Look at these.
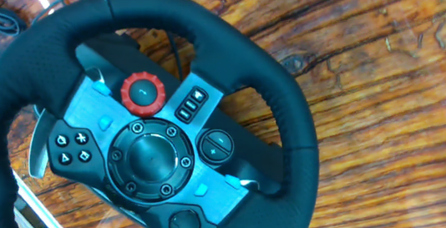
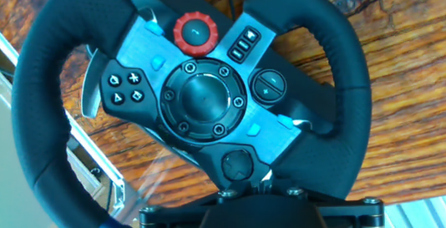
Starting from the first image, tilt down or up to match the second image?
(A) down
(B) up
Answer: A
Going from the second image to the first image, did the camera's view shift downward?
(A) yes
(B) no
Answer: B
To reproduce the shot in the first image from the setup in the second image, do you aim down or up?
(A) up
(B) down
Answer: A
